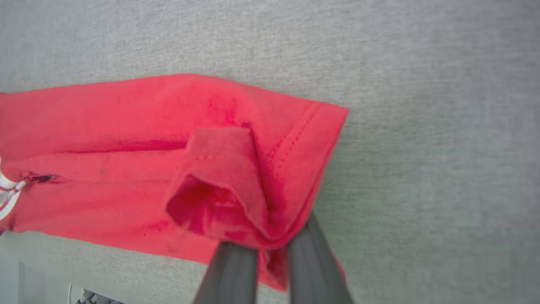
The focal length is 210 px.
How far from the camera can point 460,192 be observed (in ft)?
0.345

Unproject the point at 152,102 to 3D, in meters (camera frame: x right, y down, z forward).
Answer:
(-0.083, -0.034, 0.146)

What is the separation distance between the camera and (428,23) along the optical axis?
0.359 ft

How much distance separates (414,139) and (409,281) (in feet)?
0.266

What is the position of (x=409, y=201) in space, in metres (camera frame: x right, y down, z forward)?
(0.078, 0.029, 0.112)

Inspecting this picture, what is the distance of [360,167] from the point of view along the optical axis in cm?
11.8

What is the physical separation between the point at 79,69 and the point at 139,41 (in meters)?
0.078

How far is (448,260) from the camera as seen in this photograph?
0.108 metres

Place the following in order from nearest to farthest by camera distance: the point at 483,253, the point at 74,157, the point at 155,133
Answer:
the point at 483,253
the point at 155,133
the point at 74,157

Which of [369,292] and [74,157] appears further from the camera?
[74,157]

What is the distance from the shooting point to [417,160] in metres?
0.110

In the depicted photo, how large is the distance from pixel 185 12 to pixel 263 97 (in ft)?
0.334

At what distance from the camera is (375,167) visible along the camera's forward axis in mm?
116

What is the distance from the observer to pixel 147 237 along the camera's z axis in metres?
0.164

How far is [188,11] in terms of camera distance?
0.152 meters

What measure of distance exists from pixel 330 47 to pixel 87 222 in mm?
243

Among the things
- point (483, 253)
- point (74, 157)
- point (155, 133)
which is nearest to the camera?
point (483, 253)

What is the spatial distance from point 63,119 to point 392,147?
25.7 centimetres

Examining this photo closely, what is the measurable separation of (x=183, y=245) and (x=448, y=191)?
17.5 cm

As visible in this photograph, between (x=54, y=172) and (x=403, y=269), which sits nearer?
(x=403, y=269)

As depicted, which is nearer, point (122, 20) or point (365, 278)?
point (365, 278)

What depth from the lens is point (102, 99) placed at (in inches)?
6.44

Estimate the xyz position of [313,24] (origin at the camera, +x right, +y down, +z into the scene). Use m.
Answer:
(0.027, -0.077, 0.126)
